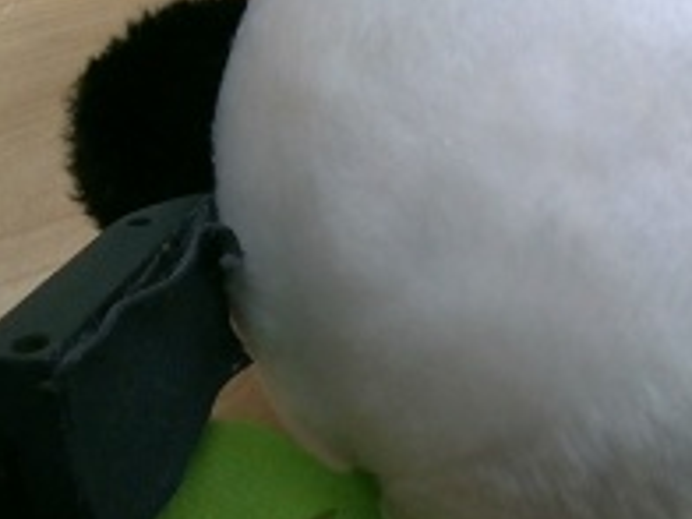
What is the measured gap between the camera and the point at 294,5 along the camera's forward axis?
0.09m

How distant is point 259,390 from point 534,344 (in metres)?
0.07

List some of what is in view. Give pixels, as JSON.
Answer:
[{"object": "black ear", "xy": [142, 125]}]

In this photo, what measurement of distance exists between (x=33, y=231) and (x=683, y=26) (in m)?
0.12

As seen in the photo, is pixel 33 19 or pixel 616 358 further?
pixel 33 19

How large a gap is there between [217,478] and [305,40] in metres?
0.05

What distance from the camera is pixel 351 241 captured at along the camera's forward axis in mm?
83

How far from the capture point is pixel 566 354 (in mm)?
75

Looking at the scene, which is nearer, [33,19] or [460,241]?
[460,241]

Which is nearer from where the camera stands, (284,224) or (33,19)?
(284,224)

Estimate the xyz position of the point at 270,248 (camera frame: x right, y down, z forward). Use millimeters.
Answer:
(-8, -1, 90)

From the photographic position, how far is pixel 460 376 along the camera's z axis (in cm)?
7.9

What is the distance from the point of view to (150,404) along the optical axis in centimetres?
8.0

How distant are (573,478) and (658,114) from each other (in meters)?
0.04

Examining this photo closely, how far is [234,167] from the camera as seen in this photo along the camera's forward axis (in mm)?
95

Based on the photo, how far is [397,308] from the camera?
0.08m

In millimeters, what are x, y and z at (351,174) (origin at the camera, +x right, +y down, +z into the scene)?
(1, -9, 82)

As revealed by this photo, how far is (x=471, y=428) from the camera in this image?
81 mm
